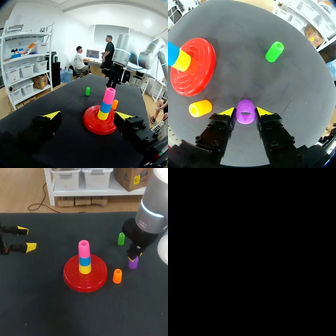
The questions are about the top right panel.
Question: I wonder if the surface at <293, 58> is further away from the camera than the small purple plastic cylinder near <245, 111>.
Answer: Yes.

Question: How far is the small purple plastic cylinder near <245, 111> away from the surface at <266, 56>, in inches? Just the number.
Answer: 5.3

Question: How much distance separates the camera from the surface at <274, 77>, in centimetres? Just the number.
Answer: 17.2

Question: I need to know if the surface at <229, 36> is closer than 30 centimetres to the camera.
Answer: Yes.

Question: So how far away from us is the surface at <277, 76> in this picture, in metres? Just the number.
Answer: 0.173

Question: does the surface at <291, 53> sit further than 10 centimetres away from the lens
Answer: Yes.

